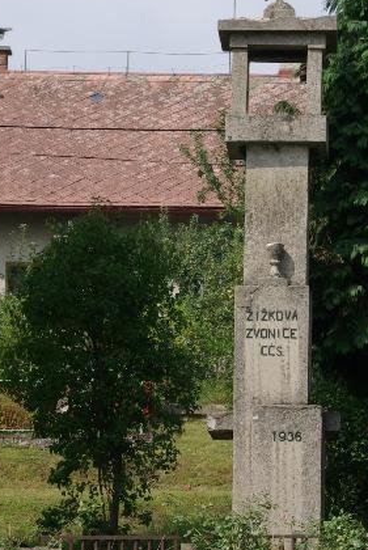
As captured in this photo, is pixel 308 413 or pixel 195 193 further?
pixel 195 193

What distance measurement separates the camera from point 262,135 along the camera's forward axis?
70.4 feet

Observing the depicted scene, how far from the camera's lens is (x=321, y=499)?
2032 centimetres

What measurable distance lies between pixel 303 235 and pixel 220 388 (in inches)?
412

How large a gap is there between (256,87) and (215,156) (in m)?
7.82

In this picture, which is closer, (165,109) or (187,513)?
(187,513)

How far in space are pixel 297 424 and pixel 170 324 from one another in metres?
2.80

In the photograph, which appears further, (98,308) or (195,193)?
(195,193)

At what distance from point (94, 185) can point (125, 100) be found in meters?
5.42

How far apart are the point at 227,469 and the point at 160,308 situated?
6462 millimetres

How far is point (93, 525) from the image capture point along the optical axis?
69.9 feet

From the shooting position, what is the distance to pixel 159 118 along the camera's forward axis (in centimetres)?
4427

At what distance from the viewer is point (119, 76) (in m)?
47.5

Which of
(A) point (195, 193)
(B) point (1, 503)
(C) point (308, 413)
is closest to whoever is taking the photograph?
(C) point (308, 413)

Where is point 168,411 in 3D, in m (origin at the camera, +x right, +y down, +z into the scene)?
(-0.20, 1.69, 21.74)

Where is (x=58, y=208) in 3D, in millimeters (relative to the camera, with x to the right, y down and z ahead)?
(-2789, -1460, 39623)

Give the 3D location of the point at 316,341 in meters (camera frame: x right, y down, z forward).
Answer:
(1.81, 0.90, 24.16)

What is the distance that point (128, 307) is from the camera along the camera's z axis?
21.4m

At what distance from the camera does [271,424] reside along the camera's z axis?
20.5 meters

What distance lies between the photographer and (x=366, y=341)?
918 inches

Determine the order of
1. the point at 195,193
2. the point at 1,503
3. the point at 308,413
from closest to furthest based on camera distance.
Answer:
the point at 308,413 < the point at 1,503 < the point at 195,193

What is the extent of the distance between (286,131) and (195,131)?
1380 cm

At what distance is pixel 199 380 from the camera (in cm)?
2312
